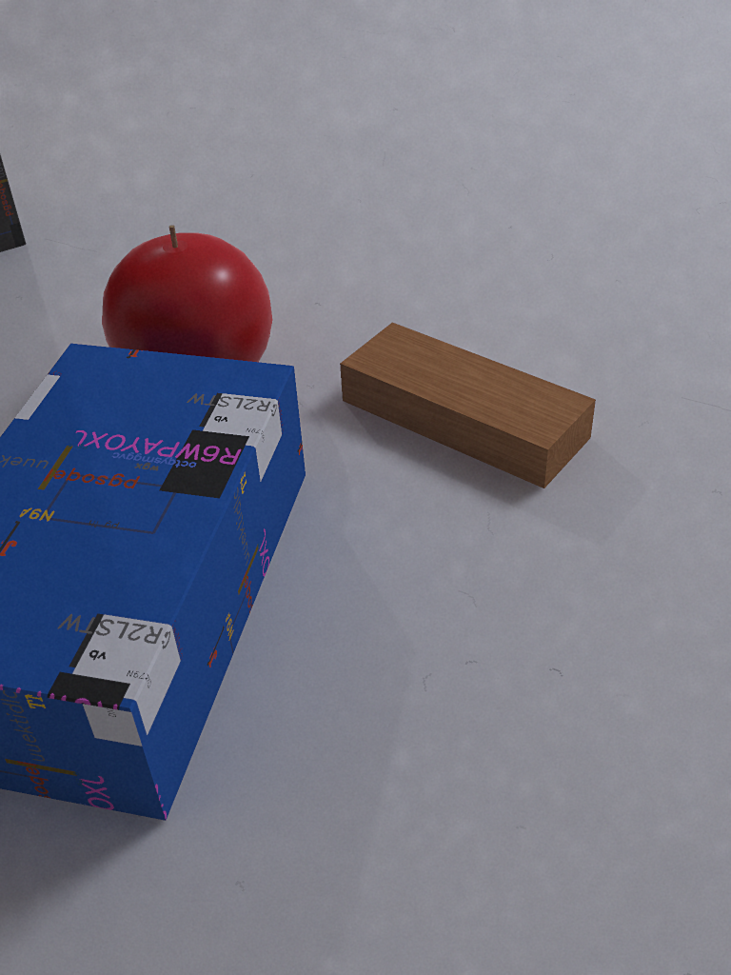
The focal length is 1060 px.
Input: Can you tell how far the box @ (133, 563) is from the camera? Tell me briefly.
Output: In camera coordinates, the box @ (133, 563) has a depth of 35.2 centimetres.
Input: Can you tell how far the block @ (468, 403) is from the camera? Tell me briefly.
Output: In camera coordinates, the block @ (468, 403) has a depth of 47.2 centimetres.
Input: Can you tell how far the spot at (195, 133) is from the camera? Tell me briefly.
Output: In camera coordinates, the spot at (195, 133) has a depth of 75.3 centimetres.
